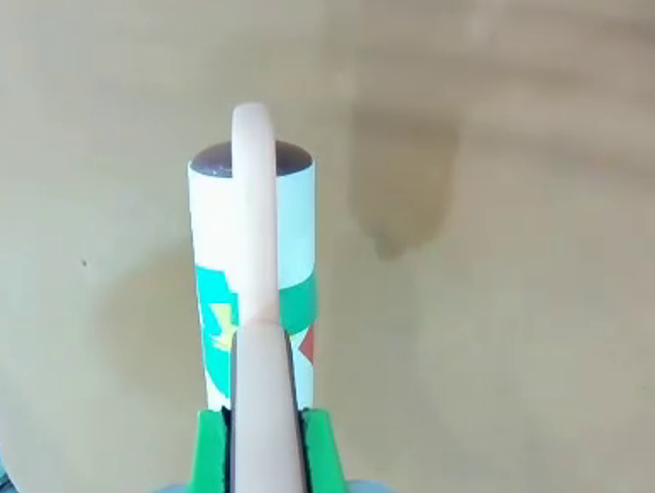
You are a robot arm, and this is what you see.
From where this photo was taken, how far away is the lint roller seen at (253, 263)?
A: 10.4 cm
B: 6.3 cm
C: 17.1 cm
C: 17.1 cm
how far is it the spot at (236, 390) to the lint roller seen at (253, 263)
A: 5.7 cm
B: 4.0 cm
B: 4.0 cm
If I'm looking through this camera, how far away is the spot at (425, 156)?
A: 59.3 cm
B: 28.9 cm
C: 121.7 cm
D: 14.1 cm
B: 28.9 cm
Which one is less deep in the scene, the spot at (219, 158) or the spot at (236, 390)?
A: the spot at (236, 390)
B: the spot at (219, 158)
A: the spot at (236, 390)
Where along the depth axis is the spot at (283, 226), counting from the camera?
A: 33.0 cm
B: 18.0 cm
B: 18.0 cm
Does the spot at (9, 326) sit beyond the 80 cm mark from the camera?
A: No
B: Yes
A: No
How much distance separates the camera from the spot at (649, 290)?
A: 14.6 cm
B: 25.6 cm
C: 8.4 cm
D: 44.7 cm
B: 25.6 cm
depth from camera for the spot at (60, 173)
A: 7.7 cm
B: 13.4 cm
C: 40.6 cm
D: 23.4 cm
C: 40.6 cm
